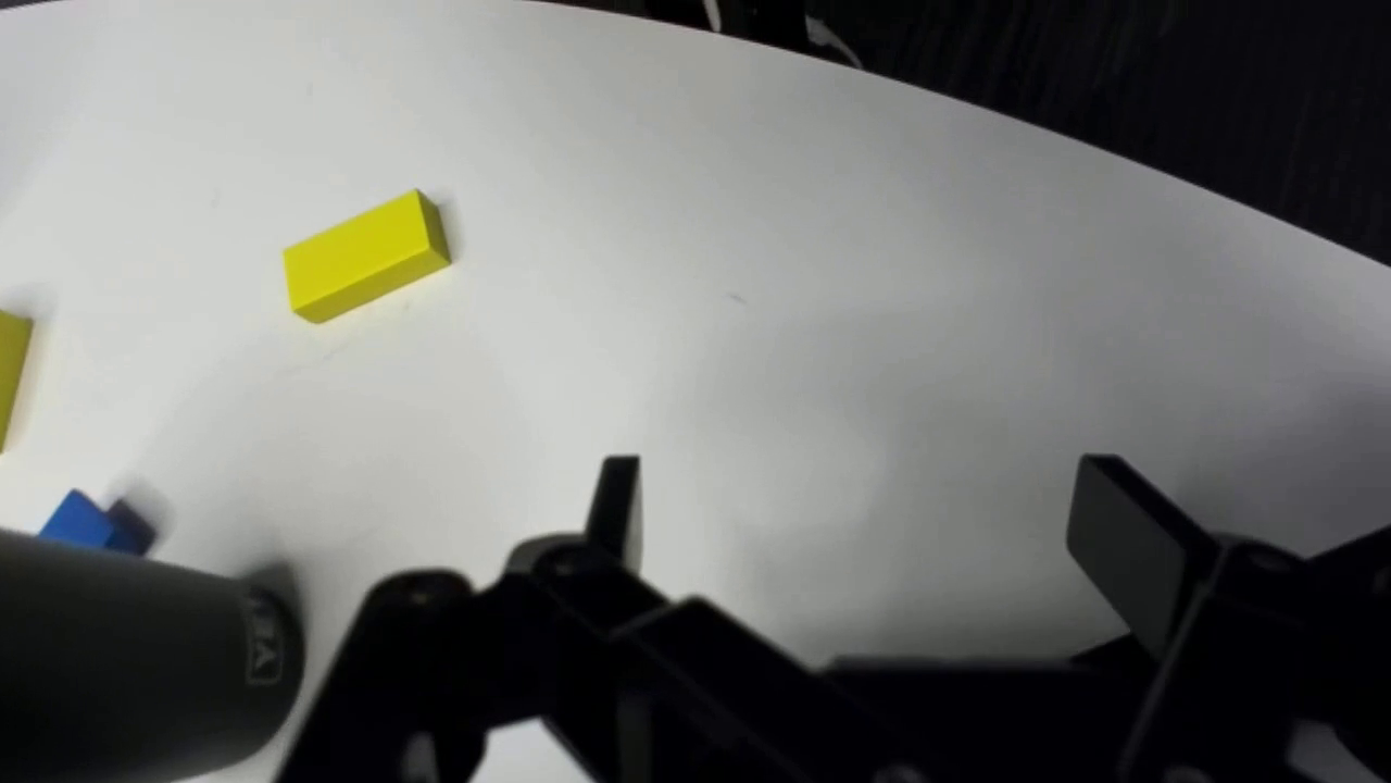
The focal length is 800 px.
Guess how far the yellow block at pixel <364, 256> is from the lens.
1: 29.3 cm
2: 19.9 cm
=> 1
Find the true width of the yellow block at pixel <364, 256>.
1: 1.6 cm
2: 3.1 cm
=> 2
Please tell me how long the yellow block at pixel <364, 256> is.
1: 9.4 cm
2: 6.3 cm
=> 2
